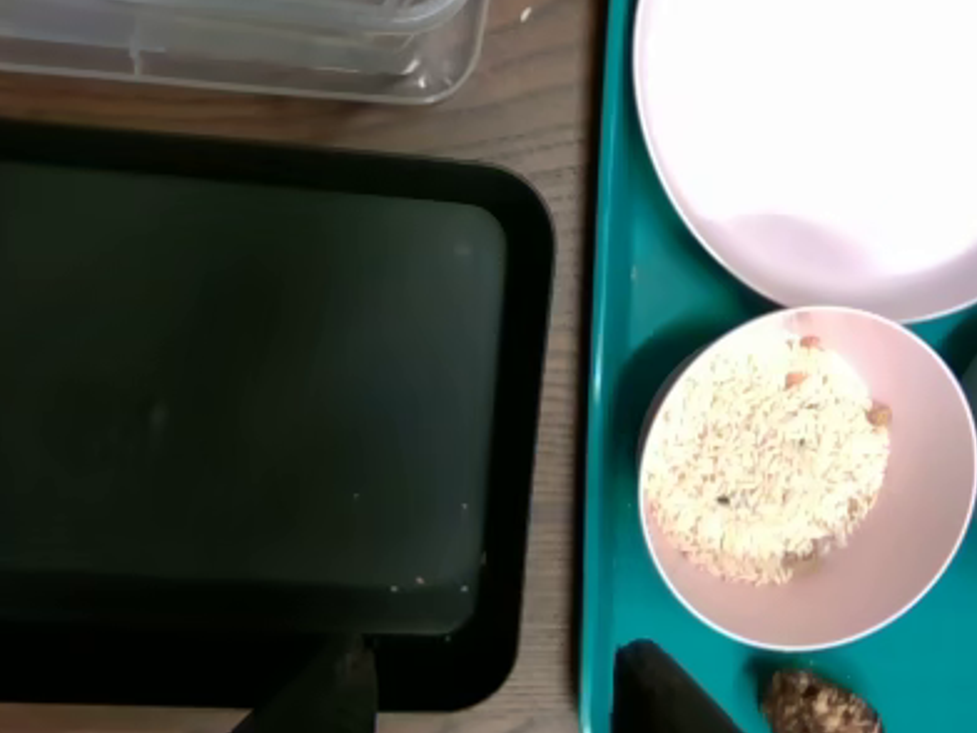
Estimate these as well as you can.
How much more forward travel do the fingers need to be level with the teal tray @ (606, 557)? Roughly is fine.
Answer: Roughly 18 cm.
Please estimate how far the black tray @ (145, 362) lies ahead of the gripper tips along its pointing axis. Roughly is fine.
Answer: Roughly 19 cm.
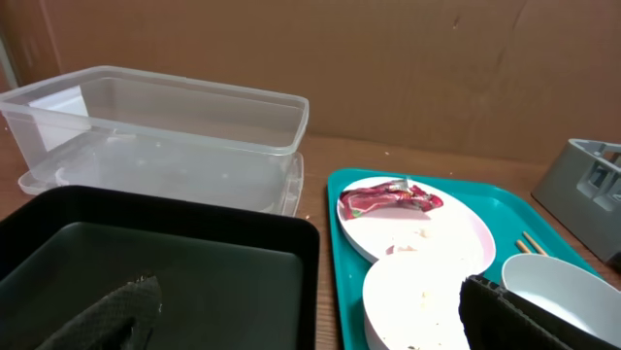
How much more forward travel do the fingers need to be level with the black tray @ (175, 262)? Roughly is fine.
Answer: Roughly 16 cm.
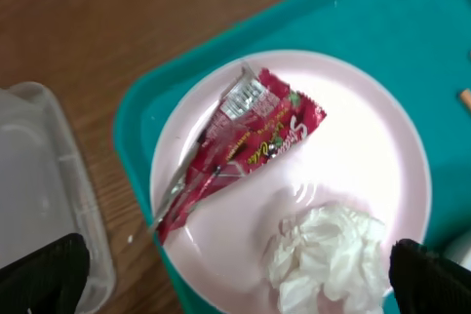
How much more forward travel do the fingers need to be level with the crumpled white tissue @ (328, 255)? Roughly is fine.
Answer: Roughly 7 cm.
